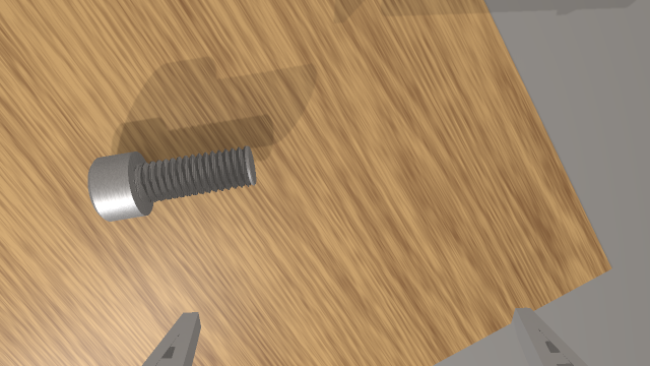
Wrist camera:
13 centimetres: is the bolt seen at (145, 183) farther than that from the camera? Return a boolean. true
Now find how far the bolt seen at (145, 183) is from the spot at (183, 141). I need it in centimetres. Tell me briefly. The straight-line distance between the spot at (183, 141) and the bolt seen at (145, 183) is 3 centimetres.
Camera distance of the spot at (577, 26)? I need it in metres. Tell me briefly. The distance from the camera to the spot at (577, 26) is 0.24 metres.
